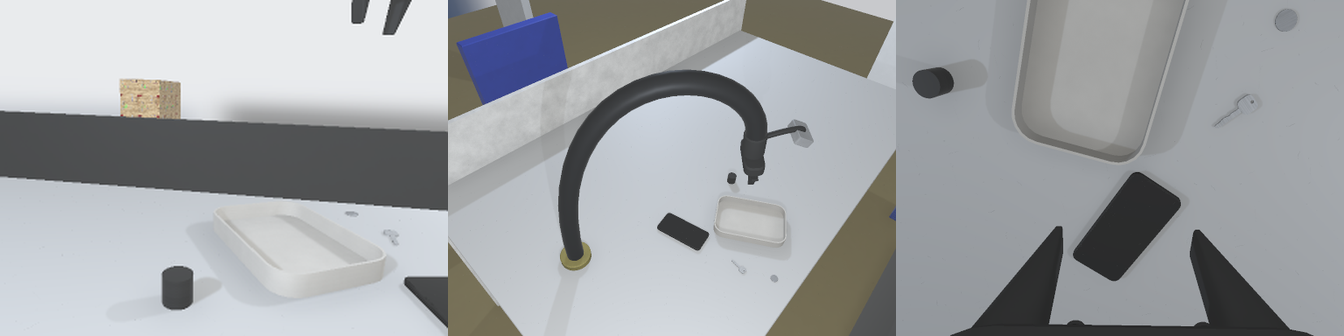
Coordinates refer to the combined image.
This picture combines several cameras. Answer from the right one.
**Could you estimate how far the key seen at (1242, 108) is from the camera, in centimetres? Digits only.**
40.8

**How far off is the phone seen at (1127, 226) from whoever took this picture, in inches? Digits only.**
18.5

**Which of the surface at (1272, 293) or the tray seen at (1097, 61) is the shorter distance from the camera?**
tray seen at (1097, 61)

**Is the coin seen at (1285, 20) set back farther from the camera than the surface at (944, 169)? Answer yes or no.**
no

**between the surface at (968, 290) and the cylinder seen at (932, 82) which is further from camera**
surface at (968, 290)

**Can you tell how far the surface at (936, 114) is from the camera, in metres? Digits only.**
0.442

